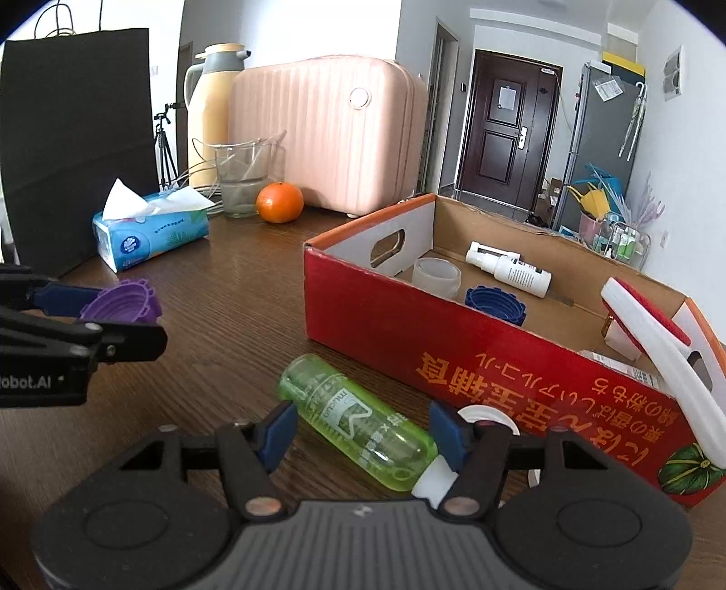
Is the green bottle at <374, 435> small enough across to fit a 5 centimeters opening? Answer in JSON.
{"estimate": true}
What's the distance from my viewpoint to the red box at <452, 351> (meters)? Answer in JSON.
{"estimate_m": 0.18}
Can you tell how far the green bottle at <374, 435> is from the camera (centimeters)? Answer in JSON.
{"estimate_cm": 14}
